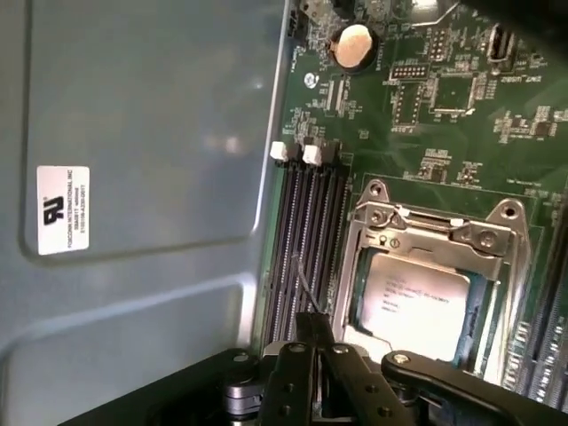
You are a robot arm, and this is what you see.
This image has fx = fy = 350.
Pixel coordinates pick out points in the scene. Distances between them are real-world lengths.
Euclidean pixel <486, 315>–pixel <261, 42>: 16.5cm
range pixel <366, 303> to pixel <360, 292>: 0.7cm
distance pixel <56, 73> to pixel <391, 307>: 15.6cm
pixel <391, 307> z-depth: 15.8cm
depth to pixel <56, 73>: 10.8cm
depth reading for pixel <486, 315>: 14.1cm
